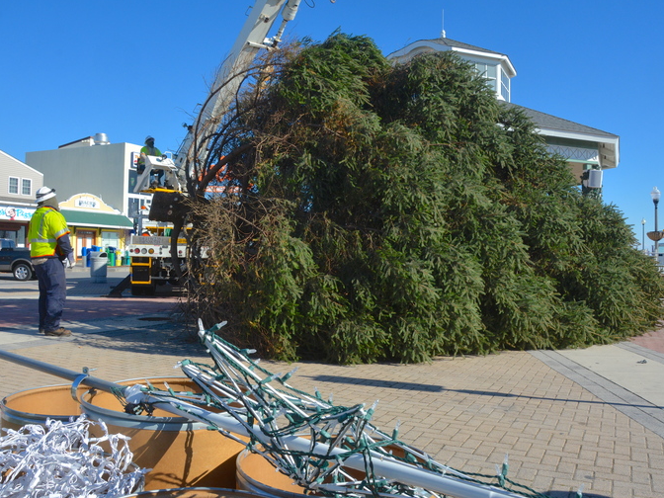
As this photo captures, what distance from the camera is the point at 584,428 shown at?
525 cm

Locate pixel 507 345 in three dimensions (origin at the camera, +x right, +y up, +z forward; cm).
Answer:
(277, -152, 947)

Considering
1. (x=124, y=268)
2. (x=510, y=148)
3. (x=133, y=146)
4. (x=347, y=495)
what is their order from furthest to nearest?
(x=133, y=146), (x=124, y=268), (x=510, y=148), (x=347, y=495)

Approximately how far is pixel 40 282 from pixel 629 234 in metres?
9.78

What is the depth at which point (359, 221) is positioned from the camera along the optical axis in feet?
27.2

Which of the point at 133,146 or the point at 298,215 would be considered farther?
the point at 133,146

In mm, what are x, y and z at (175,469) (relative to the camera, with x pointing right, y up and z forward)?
(-616, -869, 2387)

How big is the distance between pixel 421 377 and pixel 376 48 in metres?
5.24

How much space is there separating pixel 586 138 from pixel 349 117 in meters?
15.1

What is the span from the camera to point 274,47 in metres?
9.29

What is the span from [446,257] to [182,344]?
421cm

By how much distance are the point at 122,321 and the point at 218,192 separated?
4.11 meters

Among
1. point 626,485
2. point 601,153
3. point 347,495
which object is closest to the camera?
point 347,495

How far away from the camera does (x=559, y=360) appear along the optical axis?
28.4ft

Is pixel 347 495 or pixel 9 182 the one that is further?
pixel 9 182

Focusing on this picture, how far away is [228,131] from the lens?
370 inches

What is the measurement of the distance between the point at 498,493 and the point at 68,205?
142 ft

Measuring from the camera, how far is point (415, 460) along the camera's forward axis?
6.57 ft

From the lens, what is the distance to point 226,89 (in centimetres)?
1026

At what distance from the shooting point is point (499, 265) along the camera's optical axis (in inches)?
336

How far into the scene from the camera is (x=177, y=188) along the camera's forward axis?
15.2m

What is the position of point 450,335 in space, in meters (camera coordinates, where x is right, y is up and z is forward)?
(1.58, -1.16, 8.04)
